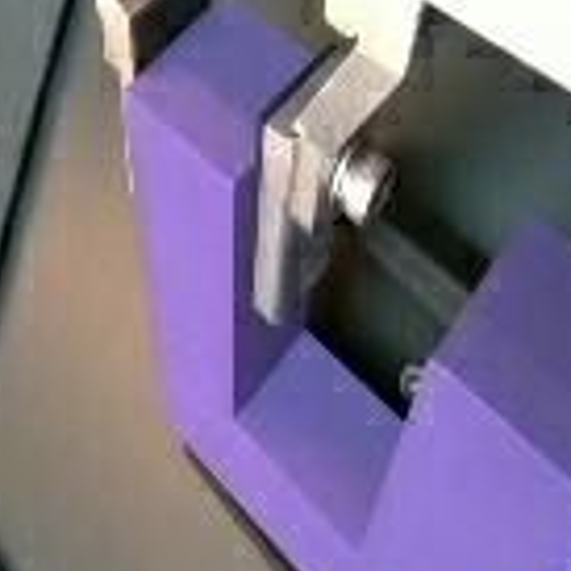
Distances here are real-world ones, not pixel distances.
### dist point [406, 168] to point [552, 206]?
4.2 cm

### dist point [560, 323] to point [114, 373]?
20.8 cm

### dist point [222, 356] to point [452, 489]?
6.0 cm

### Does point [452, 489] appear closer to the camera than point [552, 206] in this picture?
yes

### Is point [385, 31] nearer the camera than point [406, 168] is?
yes

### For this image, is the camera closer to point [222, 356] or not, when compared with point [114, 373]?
yes

